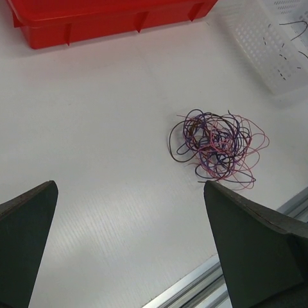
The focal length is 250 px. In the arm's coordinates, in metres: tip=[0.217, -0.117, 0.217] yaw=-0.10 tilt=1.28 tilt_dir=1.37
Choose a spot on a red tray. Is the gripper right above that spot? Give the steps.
Red tray: at (86, 29)
Where the gripper would land: (73, 230)
Error right in the picture: about -0.006 m (measured parallel to the ground, though from here the point appears right of the landing spot)
Error up in the picture: about 0.315 m
Picture right, in the arm's axes = (cos(yaw), sin(yaw)) = (cos(-0.10), sin(-0.10)) = (0.995, -0.100)
Picture up, in the arm's axes = (-sin(yaw), cos(yaw)) = (0.100, 0.995)
Move = error right * picture right + error up * picture up = -0.006 * (0.995, -0.100) + 0.315 * (0.100, 0.995) = (0.026, 0.314) m
New position = tip + move = (0.217, -0.117) + (0.026, 0.314) = (0.243, 0.197) m
Distance to move = sqrt(0.026^2 + 0.314^2) = 0.315 m
Lined up (within 0.02 m)? 0.315 >= 0.02, so no
